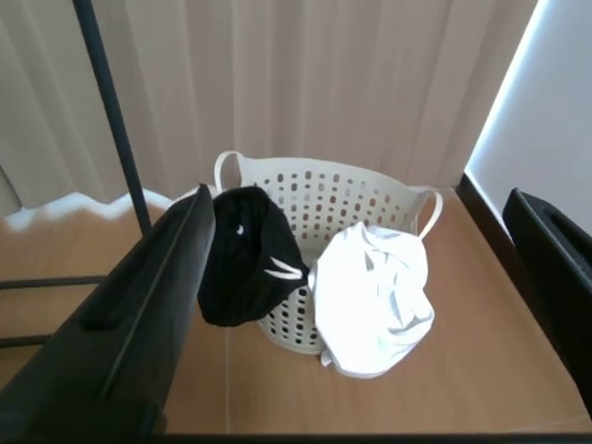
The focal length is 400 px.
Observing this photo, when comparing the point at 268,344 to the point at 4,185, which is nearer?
the point at 268,344

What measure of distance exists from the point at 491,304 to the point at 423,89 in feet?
2.12

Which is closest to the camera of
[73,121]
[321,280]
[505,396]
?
[321,280]

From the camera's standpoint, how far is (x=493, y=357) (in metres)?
0.96

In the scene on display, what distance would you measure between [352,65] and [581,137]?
1.956 feet

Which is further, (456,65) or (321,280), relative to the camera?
(456,65)

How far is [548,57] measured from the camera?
3.197 ft

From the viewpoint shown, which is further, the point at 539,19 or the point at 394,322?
the point at 539,19

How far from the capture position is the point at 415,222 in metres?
0.84

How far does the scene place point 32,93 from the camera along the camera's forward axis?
1.04 m

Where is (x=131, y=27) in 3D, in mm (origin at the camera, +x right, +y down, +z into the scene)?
(-364, -432, 918)

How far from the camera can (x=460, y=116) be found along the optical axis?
4.008 ft

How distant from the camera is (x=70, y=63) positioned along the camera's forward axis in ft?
3.20

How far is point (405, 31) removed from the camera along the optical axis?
1020 millimetres

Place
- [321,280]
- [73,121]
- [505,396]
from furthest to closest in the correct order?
[73,121], [505,396], [321,280]

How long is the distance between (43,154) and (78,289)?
38.6cm

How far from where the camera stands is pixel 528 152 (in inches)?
42.08

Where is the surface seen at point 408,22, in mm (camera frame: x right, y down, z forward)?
(290, -512, 1006)

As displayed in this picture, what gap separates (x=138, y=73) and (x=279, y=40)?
0.35m

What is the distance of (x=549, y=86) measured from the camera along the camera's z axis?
97.4 cm

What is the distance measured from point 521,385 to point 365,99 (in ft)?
2.80

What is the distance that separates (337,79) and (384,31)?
0.17 metres

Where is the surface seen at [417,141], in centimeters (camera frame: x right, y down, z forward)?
(39.4, -26.2, 127.4)
